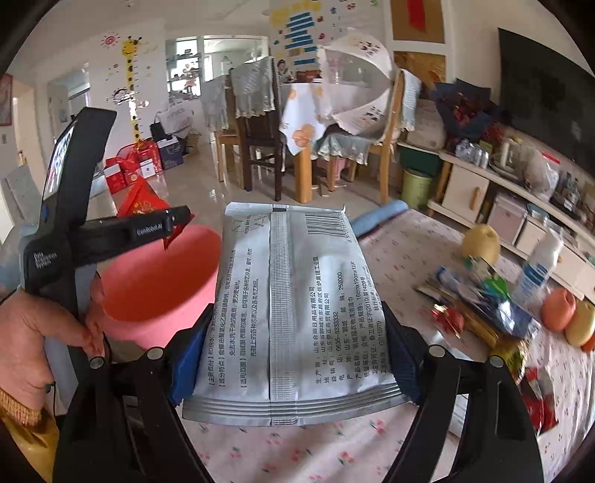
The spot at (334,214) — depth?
0.154 meters
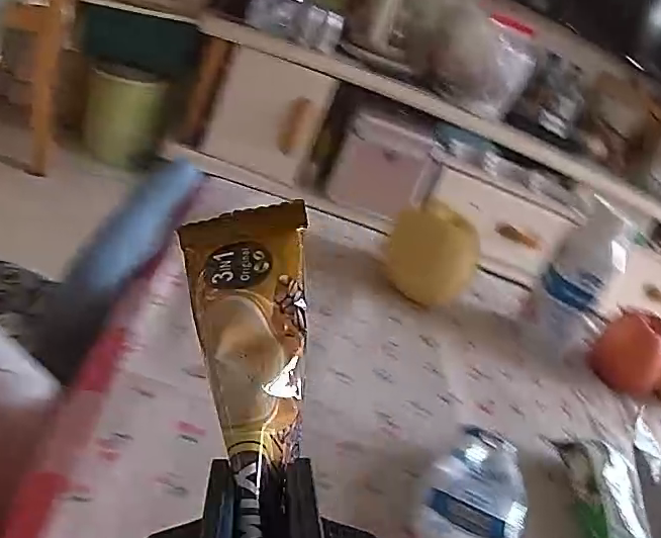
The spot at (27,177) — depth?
1.340 meters
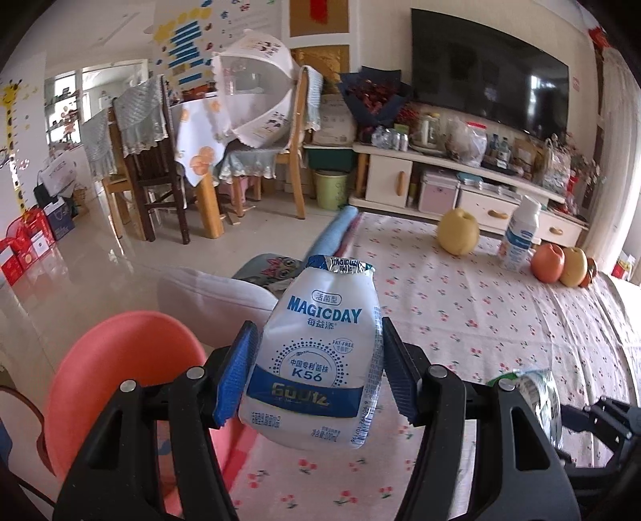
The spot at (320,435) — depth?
0.078 meters
